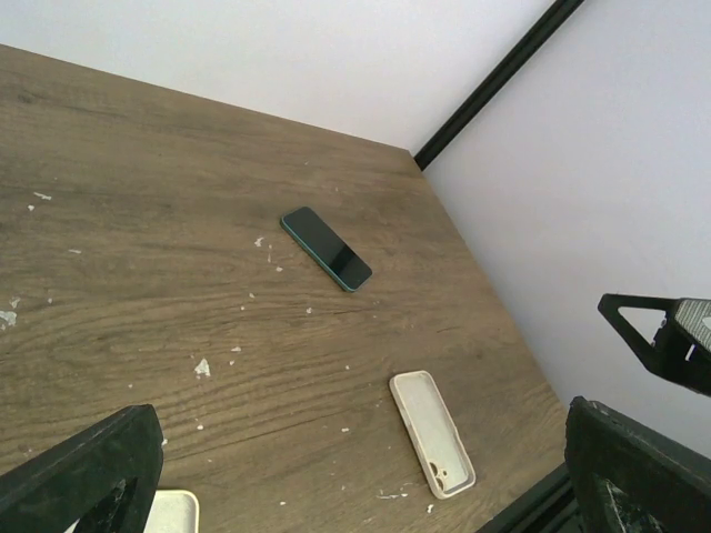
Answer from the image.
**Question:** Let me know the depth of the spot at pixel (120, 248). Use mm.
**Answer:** 448 mm

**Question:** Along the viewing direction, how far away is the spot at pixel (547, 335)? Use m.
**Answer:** 0.844 m

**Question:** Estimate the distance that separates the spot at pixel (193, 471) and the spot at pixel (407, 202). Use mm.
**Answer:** 633 mm

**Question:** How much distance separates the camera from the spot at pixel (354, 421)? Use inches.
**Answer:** 19.5 in

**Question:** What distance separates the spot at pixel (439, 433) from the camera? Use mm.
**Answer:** 551 mm

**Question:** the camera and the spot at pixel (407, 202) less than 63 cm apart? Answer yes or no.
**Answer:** No

